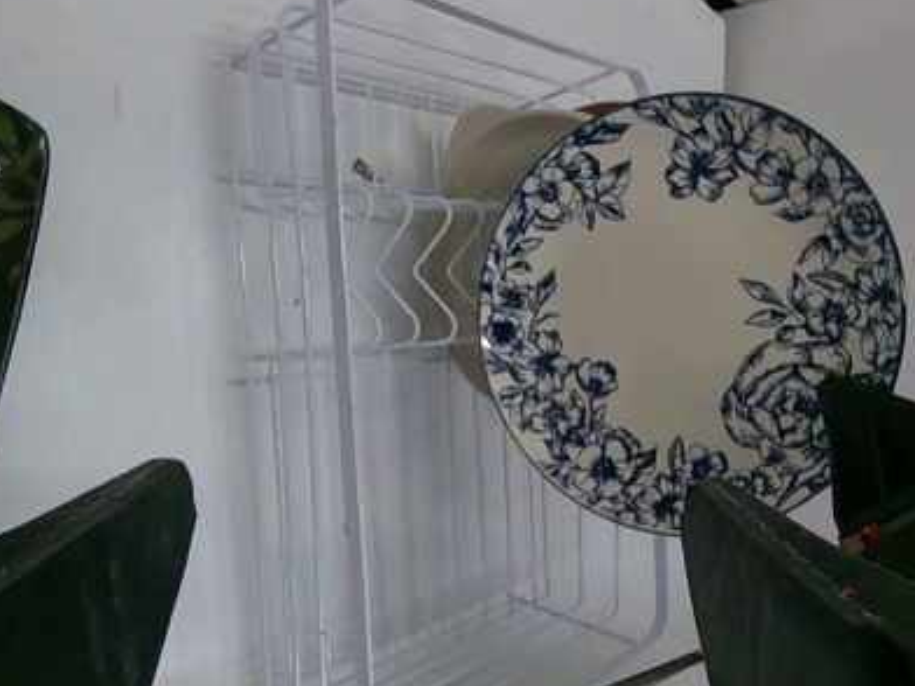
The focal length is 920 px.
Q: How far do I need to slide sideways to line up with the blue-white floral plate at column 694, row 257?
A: My estimate is 118mm to the right.
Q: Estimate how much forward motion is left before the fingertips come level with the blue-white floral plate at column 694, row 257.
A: Still 264mm.
